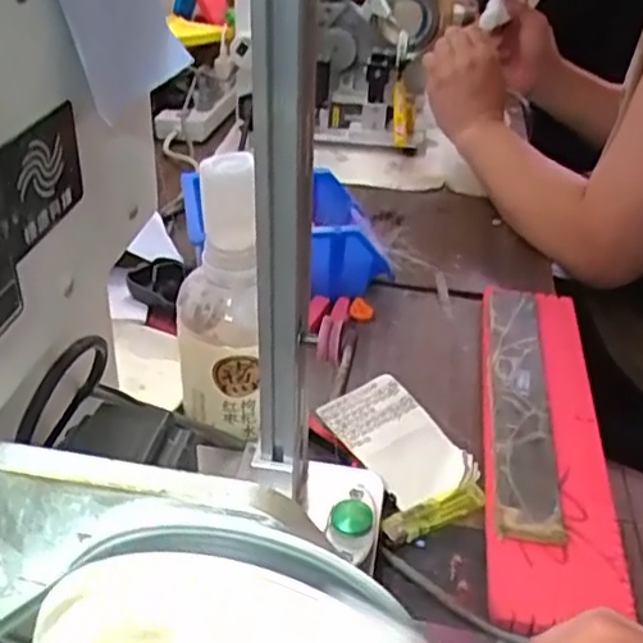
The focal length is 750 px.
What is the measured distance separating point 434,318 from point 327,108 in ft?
1.162

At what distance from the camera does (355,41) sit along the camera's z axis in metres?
0.898

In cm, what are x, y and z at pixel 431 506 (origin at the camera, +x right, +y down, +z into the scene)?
(7.0, 11.8, 47.9)

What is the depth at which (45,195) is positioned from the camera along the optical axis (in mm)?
269

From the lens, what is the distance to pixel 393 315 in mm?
653

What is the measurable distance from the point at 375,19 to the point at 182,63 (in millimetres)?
573

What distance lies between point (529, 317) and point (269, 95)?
1.330 feet

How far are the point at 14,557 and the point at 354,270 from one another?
0.430 metres

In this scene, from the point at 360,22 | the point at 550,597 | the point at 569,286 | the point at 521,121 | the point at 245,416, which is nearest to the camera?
the point at 550,597

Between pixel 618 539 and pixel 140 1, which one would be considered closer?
pixel 140 1

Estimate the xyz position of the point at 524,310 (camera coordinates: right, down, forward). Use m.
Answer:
(0.177, -0.009, 0.653)

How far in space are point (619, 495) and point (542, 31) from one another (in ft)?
2.792

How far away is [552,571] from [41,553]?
1.007ft

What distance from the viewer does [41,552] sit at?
0.799 ft

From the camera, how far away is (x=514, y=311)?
0.647 m

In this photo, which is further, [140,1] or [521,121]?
[521,121]

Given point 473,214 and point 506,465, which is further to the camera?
point 473,214

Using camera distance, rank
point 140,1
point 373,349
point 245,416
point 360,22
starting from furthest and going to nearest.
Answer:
point 360,22
point 373,349
point 245,416
point 140,1

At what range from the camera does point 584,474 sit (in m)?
0.502

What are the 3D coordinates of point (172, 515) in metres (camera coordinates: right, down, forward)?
(-0.043, 0.056, 0.217)

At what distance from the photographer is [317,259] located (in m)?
0.639

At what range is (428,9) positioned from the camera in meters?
0.818

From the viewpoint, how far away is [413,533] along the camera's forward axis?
1.508 feet
